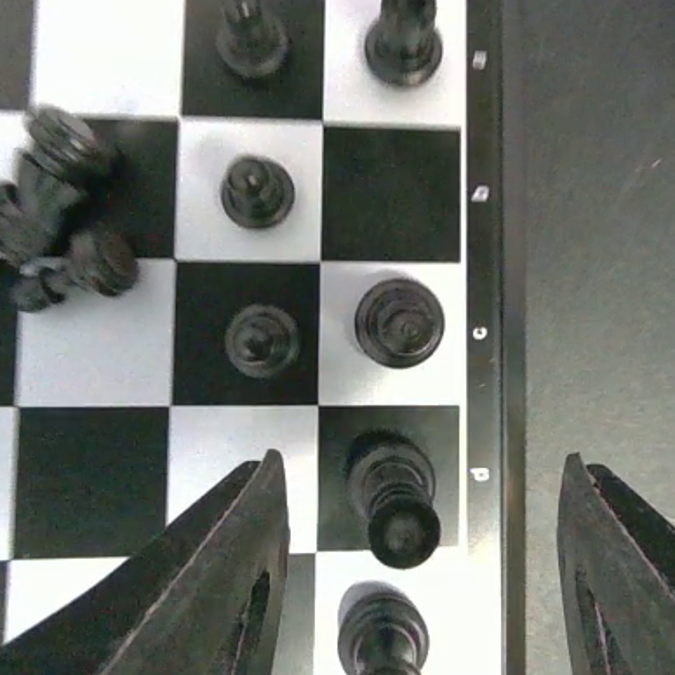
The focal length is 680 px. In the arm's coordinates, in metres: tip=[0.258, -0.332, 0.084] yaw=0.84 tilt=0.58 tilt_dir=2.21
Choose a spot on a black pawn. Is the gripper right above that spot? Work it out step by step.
Black pawn: pixel (390, 475)
Going straight down, the gripper lands at: (397, 446)
Gap right in the image ≈ -0.002 m
Gap up in the image ≈ -0.005 m
Image right, in the arm's axes = (cos(yaw), sin(yaw)) = (cos(0.84), sin(0.84)) = (0.667, 0.745)
Image up, in the arm's axes = (-sin(yaw), cos(yaw)) = (-0.745, 0.667)
Move = gap right × image right + gap up × image up = -0.002 × (0.667, 0.745) + (-0.005) × (-0.745, 0.667) = (0.002, -0.005) m
Target = tip + move = (0.258, -0.332) + (0.002, -0.005) = (0.260, -0.337) m
Length of the move = √(0.002² + (-0.005)²) = 0.005 m
Lined up (within 0.02 m)? 0.005 < 0.02, so yes
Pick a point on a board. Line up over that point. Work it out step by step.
Board: pixel (42, 441)
Going straight down, the gripper lands at: (397, 446)
Gap right in the image ≈ -0.075 m
Gap up in the image ≈ 0.001 m
Image right, in the arm's axes = (cos(yaw), sin(yaw)) = (cos(0.84), sin(0.84)) = (0.667, 0.745)
Image up, in the arm's axes = (-sin(yaw), cos(yaw)) = (-0.745, 0.667)
Move = gap right × image right + gap up × image up = -0.075 × (0.667, 0.745) + 0.001 × (-0.745, 0.667) = (-0.051, -0.055) m
Target = tip + move = (0.258, -0.332) + (-0.051, -0.055) = (0.207, -0.387) m
Length of the move = √((-0.051)² + (-0.055)²) = 0.075 m
Lined up to begin with (within 0.02 m)? 0.075 ≥ 0.02, so no
